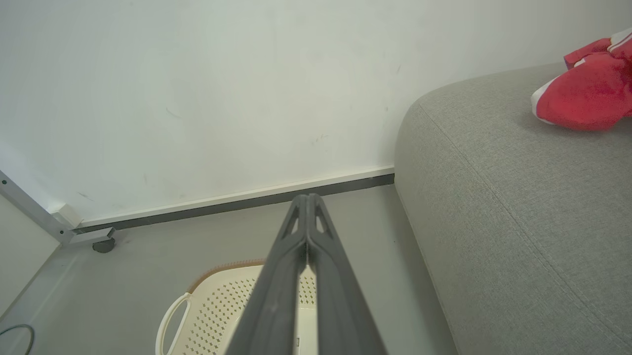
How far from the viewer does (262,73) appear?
58.1 centimetres

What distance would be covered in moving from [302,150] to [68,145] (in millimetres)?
707

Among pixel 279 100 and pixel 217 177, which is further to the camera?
pixel 217 177

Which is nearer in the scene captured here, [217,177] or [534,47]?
[534,47]

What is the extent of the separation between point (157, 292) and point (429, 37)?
95.6 centimetres

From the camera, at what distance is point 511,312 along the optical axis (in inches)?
8.96

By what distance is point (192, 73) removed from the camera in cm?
57.9

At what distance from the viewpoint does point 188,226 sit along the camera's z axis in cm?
85.4

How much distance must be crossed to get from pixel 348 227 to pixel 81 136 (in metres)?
0.824

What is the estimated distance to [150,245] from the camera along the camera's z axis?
0.820 m

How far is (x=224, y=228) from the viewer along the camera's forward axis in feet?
2.652

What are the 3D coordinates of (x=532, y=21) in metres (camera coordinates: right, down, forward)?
(0.477, -0.389, 0.505)

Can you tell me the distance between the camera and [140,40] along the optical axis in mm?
534

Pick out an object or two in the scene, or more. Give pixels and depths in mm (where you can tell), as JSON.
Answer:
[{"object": "seat", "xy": [519, 197], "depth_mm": 256}, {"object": "clothing", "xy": [578, 98], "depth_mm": 252}, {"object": "basket", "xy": [217, 305], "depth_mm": 529}, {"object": "dark cable", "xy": [32, 334]}]

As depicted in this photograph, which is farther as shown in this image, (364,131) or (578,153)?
(364,131)

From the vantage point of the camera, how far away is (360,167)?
0.751 metres

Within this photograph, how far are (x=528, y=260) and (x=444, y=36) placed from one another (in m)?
0.527

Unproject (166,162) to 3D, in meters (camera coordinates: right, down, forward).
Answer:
(-0.463, -0.106, 0.736)
